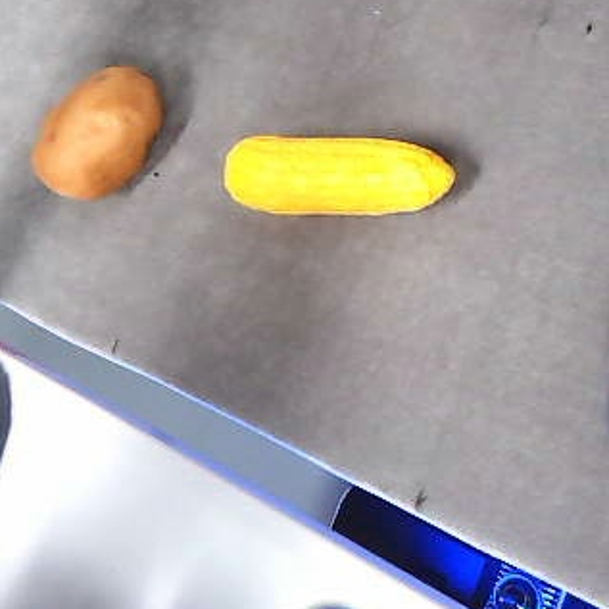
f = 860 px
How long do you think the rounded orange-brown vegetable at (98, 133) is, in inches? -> 3.7 inches, roughly.
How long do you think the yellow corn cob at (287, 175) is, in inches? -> 5.0 inches, roughly.
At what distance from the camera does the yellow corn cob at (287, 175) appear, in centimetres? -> Approximately 46.0 centimetres.
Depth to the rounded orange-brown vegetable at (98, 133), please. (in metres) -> 0.528 metres, roughly.
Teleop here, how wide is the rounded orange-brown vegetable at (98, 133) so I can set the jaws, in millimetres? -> About 64 millimetres.
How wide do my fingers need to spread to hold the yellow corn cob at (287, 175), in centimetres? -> Looks like 3.9 centimetres.
